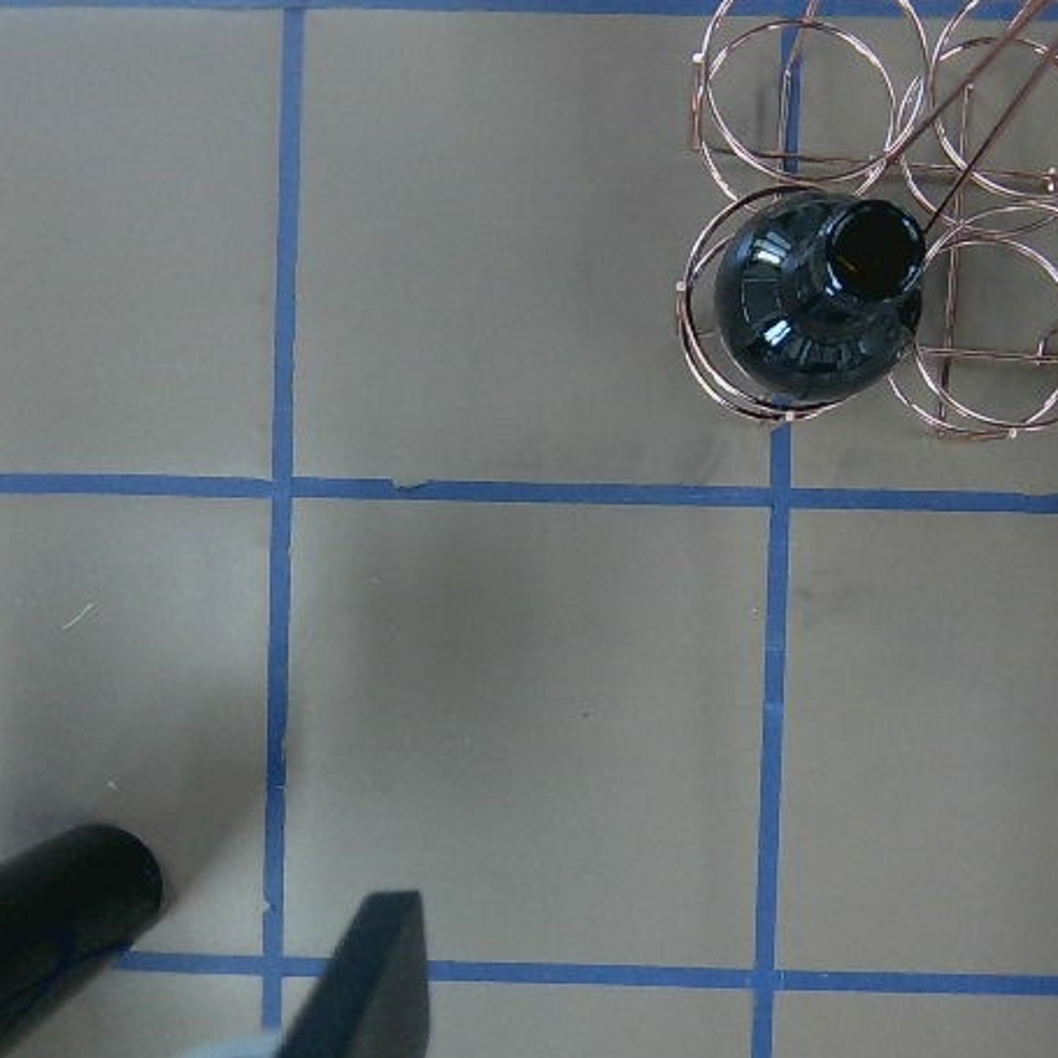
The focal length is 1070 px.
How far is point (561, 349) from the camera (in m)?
0.527
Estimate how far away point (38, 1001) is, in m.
0.426
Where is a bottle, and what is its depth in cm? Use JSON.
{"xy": [849, 268], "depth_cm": 27.2}
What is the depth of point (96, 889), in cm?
48.2
